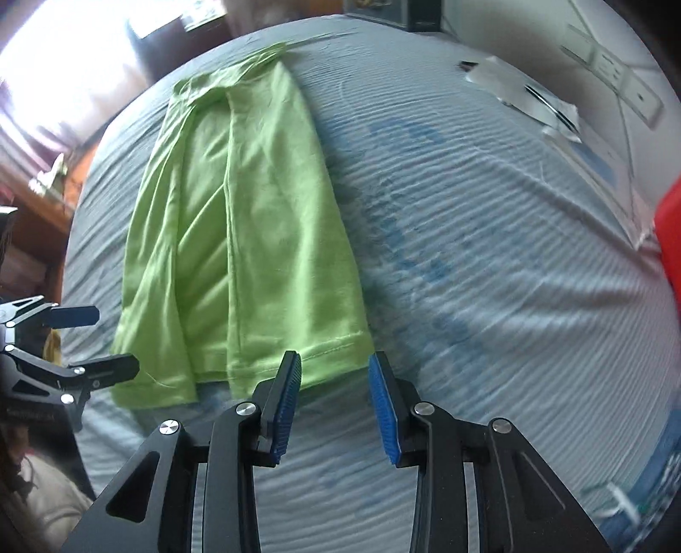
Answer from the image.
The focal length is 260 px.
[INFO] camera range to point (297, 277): 5.9 in
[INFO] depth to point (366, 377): 5.3 in
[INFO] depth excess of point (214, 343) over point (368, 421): 1.0 in
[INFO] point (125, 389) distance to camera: 5.1 in
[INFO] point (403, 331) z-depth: 5.5 in
